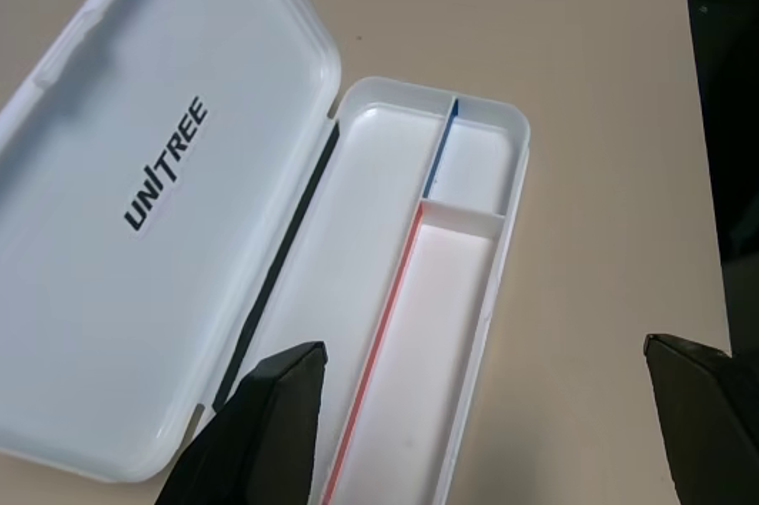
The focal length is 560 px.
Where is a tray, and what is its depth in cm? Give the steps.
Location: (415, 364)
Edges: (272, 291), (484, 342)
Span in pixels = sqrt((484 - 272)^2 + (342 - 291)^2) = 218 px
True span: about 8.5 cm
Distance from the camera = focal length * true span / span in pixels = 560 * 8.5 / 218 = 21.8 cm
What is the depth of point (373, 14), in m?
0.295
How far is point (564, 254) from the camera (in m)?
0.242
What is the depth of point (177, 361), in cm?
18.8
